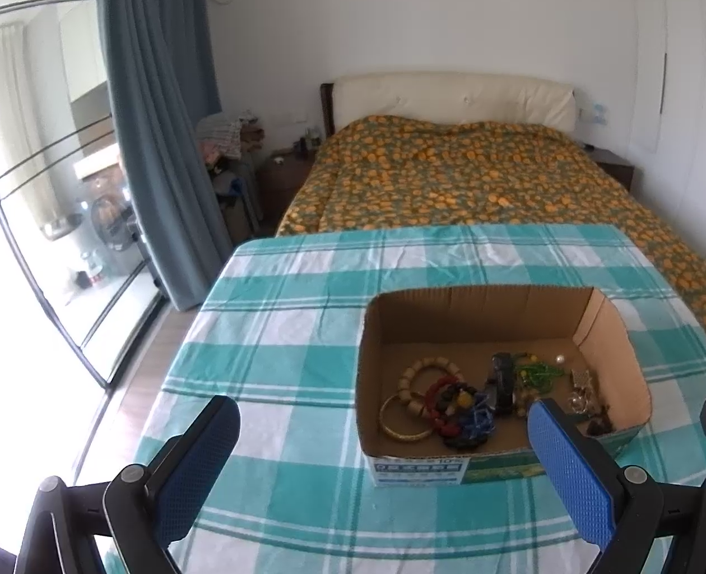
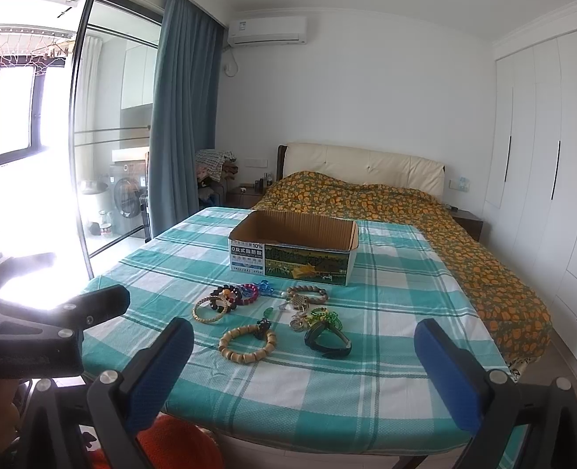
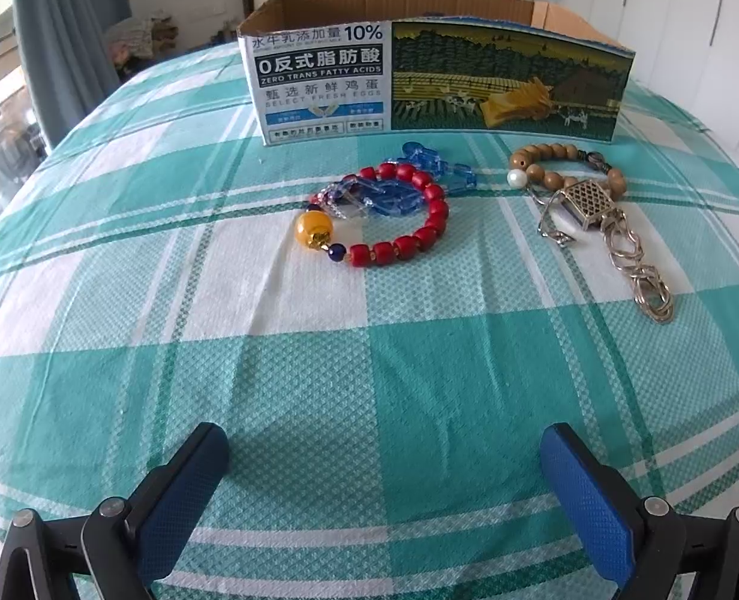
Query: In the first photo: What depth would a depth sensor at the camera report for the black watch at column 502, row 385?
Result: The distance between the lens and the black watch at column 502, row 385 is 0.32m.
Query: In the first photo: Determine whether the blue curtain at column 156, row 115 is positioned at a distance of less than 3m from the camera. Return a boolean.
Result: True
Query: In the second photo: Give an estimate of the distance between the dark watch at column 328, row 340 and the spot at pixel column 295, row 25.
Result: The estimated distance from the spot at pixel column 295, row 25 to the dark watch at column 328, row 340 is 2.87m.
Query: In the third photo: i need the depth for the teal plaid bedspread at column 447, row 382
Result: Looking through the camera, the teal plaid bedspread at column 447, row 382 is about 0.12m away.
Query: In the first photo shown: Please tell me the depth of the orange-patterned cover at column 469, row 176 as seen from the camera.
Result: The orange-patterned cover at column 469, row 176 lies at roughly 1.64m from the camera.
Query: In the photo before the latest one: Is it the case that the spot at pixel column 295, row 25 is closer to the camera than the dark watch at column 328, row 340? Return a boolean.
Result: False
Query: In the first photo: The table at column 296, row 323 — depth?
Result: The table at column 296, row 323 lies at roughly 0.52m from the camera.
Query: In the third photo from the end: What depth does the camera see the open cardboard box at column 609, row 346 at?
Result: By my estimate, the open cardboard box at column 609, row 346 is 0.33m from the camera.
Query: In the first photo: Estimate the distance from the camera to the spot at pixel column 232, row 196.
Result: The z-distance from the camera to the spot at pixel column 232, row 196 is 2.08m.
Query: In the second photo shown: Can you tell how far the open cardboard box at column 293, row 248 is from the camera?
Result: By my estimate, the open cardboard box at column 293, row 248 is 0.58m from the camera.
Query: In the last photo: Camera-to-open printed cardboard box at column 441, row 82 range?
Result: Seen from the camera, the open printed cardboard box at column 441, row 82 lies at a depth of 0.20m.
